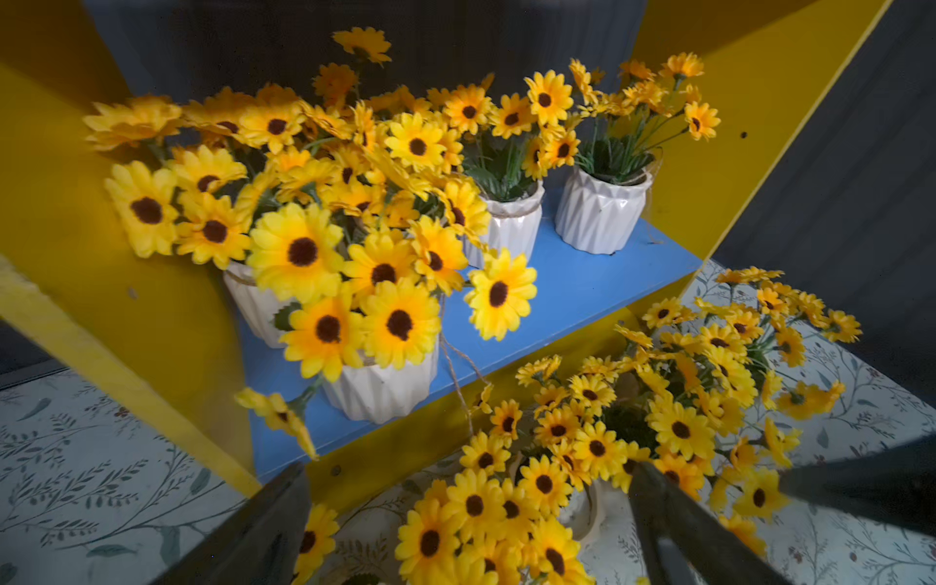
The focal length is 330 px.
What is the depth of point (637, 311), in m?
0.366
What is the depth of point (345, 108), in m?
0.244
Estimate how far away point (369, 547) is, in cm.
30.5
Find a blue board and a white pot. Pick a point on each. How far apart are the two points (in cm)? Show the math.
Blue board: pixel (586, 285), depth ≈ 34.9 cm
White pot: pixel (599, 208), depth ≈ 35.2 cm
Gap across the image ≈ 7.9 cm
Depth gap = 35.2 − 34.9 = 0.3 cm
Total distance = √(gap across the image² + depth gap²) = √(7.9² + 0.3²) = 7.9 cm
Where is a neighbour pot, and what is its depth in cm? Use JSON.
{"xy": [375, 393], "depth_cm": 21.0}
